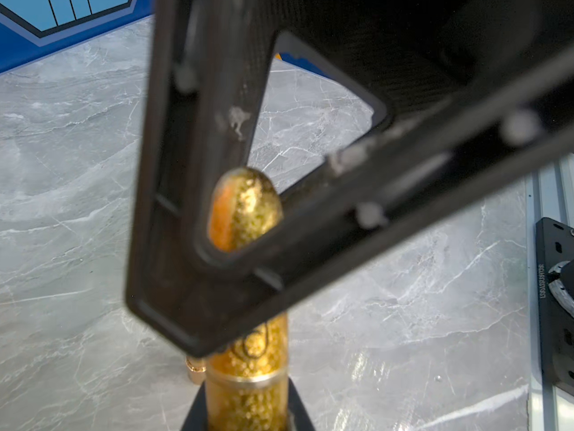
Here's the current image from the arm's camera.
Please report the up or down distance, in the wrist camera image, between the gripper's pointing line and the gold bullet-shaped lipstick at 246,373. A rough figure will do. The up/down move of the end effector in its own frame that lines it up with the gold bullet-shaped lipstick at 246,373 is 0.03 metres up.
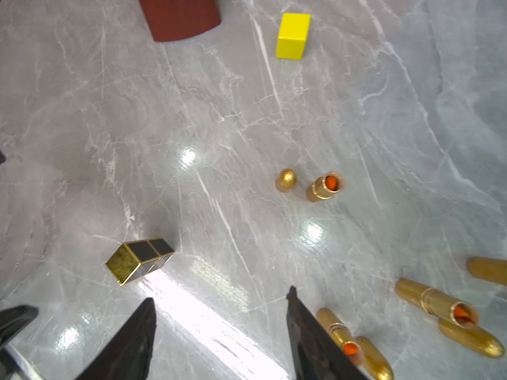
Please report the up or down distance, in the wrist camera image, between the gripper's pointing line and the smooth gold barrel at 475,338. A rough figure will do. The up/down move of the end effector in its own frame that lines it up with the smooth gold barrel at 475,338 is 0.08 metres down.
